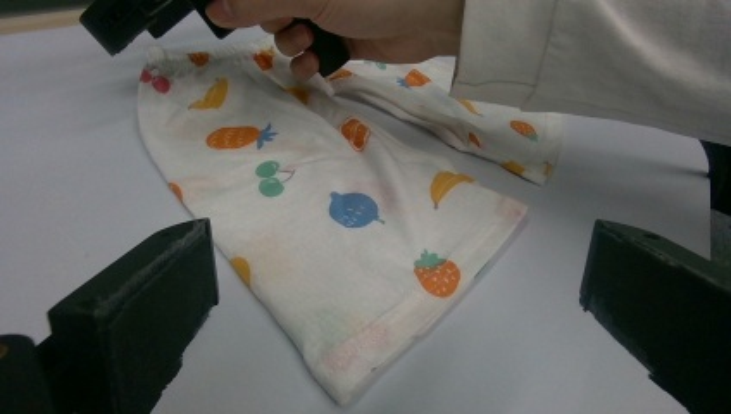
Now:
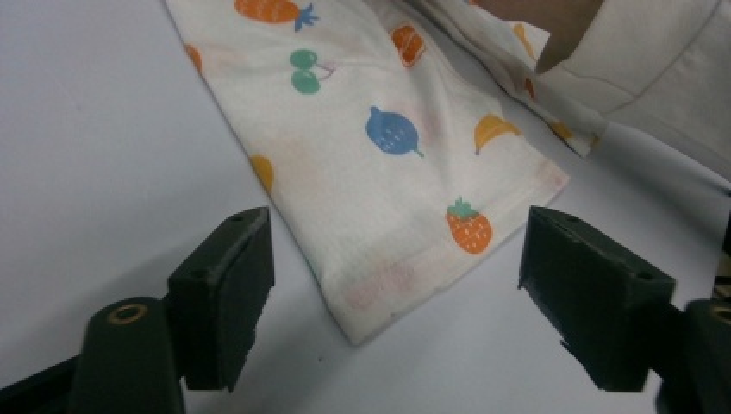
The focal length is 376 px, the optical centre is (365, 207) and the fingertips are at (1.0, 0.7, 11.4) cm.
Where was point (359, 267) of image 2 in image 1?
[337, 333]
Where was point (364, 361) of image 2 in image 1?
out of view
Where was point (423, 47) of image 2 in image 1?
[368, 132]
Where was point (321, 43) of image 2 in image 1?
[281, 152]
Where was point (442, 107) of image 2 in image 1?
[393, 177]
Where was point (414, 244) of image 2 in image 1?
[387, 301]
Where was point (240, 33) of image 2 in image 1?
[212, 162]
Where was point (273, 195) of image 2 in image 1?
[252, 288]
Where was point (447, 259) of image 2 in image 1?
[420, 308]
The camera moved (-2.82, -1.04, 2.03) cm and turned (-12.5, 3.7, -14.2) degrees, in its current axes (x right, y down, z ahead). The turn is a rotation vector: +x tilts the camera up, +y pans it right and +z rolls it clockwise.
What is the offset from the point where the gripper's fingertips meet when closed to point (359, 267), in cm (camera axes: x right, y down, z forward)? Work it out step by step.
Same point in image 1: (337, 333)
Lens distortion: small
With the camera's turn undone = (337, 333) rotated by (12.5, -3.7, 14.2) degrees = (295, 235)
Parallax in x = 295 - 359 = -64 px
Pixels from centre = 295 - 365 = -70 px
Depth = (focal length × move right - pixels from centre × move ahead) / parallax = (376 × (-2.82) - (-70) × 2.03) / (-64) = (-1060.32 - (-142.1)) / (-64) = -918.22 / (-64) = 14.3 cm
Right of the camera = (x - centre x) × depth / focal length = (359 - 365) × 14.3 / 376 = -0.2 cm
Down from the camera = (y - centre y) × depth / focal length = (267 - 207) × 14.3 / 376 = 2.3 cm
From the fingertips = (right, down, depth) - fingertips = (-0.2, 2.3, 14.3) - (1.0, 0.7, 11.4) = (-1.2, 1.6, 2.9) cm
Would the fingertips close on that exact spot? no
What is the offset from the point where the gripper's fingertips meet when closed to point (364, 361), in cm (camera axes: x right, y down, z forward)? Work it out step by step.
Same point in image 1: out of view, so can't triangulate
Estimated depth ≈ 12.9 cm
Right of the camera = (x - centre x) × depth / focal length = (364 - 365) × 12.9 / 376 = 0.0 cm
Down from the camera = (y - centre y) × depth / focal length = (361 - 207) × 12.9 / 376 = 5.3 cm
From the fingertips = (right, down, depth) - fingertips = (0.0, 5.3, 12.9) - (1.0, 0.7, 11.4) = (-1.0, 4.6, 1.5) cm
Would the fingertips close on that exact spot? no
